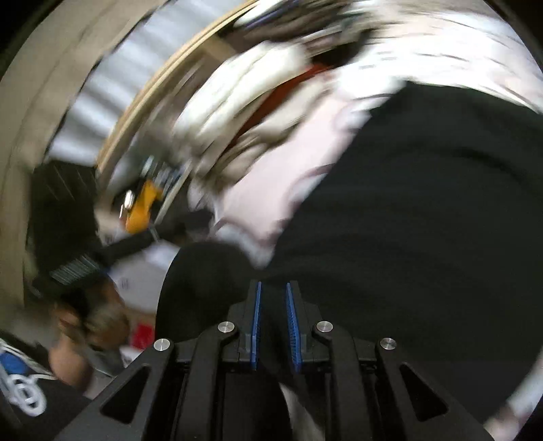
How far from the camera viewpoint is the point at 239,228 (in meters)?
0.26

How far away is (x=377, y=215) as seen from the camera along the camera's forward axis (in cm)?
13.3

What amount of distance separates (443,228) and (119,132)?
77.3 centimetres

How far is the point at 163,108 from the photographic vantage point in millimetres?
570

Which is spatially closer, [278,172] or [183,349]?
[183,349]

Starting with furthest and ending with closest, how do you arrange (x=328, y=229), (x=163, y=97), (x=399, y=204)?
1. (x=163, y=97)
2. (x=328, y=229)
3. (x=399, y=204)

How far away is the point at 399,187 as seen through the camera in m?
0.13

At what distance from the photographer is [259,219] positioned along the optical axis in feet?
0.74

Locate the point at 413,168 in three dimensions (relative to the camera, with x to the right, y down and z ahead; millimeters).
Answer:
(104, -48, 126)

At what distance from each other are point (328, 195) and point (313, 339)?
0.408ft

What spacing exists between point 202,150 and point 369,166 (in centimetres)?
28.1

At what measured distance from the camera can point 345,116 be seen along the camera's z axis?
211 mm

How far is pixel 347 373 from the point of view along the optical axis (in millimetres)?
47

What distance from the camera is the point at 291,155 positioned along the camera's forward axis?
9.28 inches

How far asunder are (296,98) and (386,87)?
15.9 centimetres

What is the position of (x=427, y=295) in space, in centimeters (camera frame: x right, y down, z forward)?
(8.6, 3.5, 9.0)

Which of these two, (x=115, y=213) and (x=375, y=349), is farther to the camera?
(x=115, y=213)
